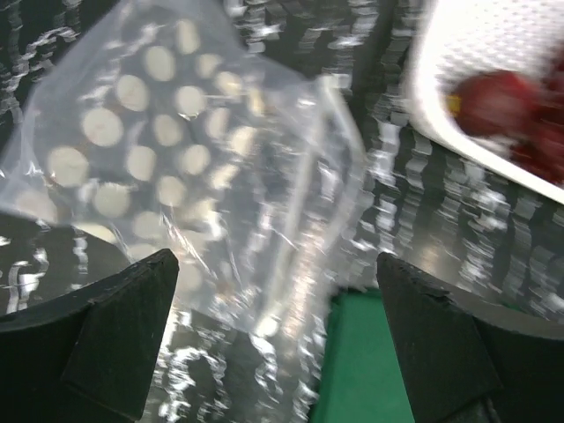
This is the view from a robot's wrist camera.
* **pixel (x=526, y=230) distance to camera (mm):** 380
* **farther object (pixel (x=337, y=192) | pixel (x=68, y=372)):** pixel (x=337, y=192)
* **camera proximity pixel (x=434, y=40) vs the bag at (x=195, y=159):** pixel (x=434, y=40)
* **pixel (x=384, y=328) range from camera (mm):** 360
* **viewer distance to pixel (x=503, y=233) (mm):** 378
* **lens-to-pixel (x=346, y=91) distance (mm):** 347
